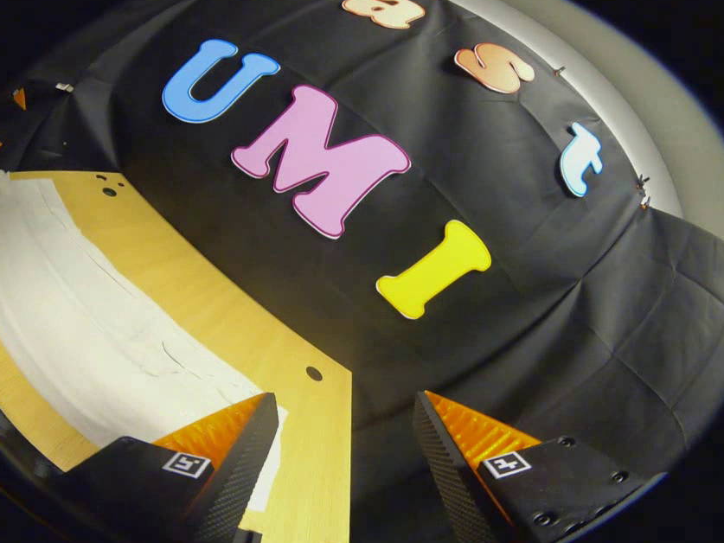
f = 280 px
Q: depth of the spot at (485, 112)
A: Roughly 0.526 m.
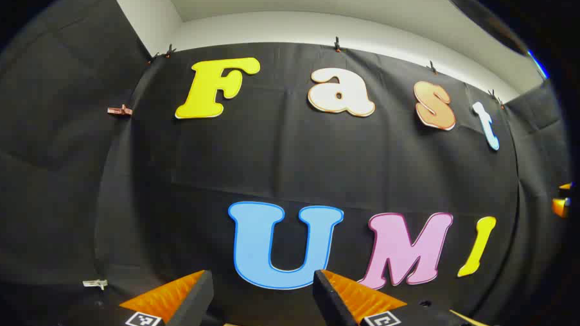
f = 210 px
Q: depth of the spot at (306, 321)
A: Roughly 0.534 m.
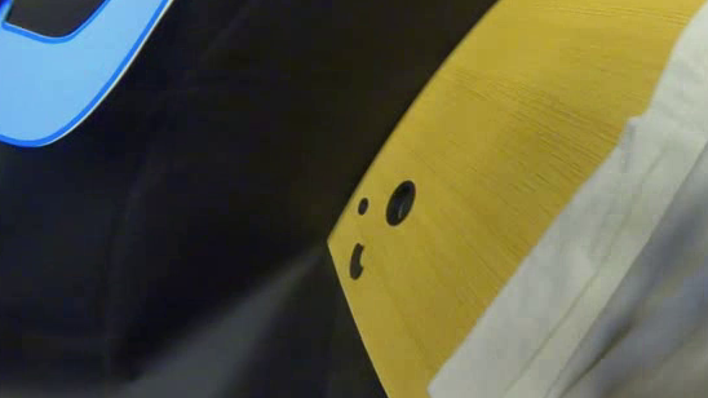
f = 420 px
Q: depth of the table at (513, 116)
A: Roughly 0.358 m.
